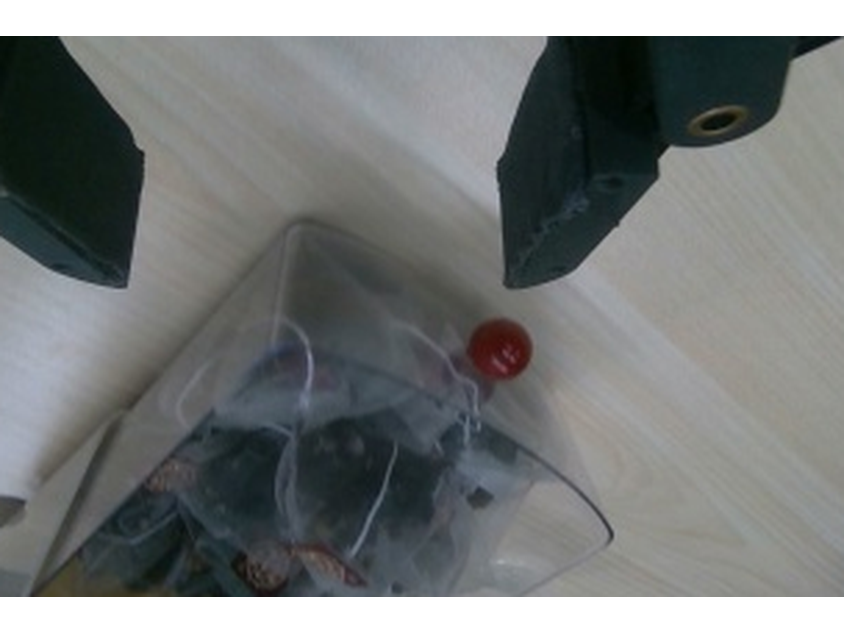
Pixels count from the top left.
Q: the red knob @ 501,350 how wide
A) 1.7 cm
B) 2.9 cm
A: A
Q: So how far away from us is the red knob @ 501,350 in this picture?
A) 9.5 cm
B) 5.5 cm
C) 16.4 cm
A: C
